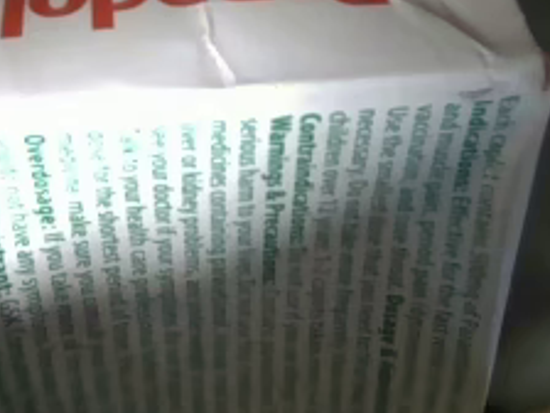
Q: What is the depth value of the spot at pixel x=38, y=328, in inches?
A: 2.4 in.
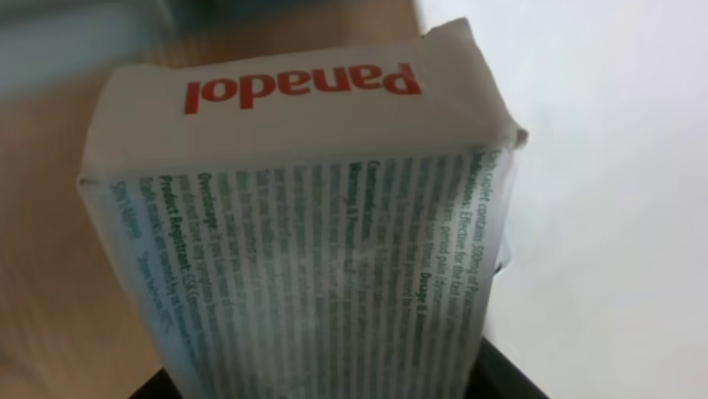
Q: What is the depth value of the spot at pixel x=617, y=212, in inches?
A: 21.6 in.
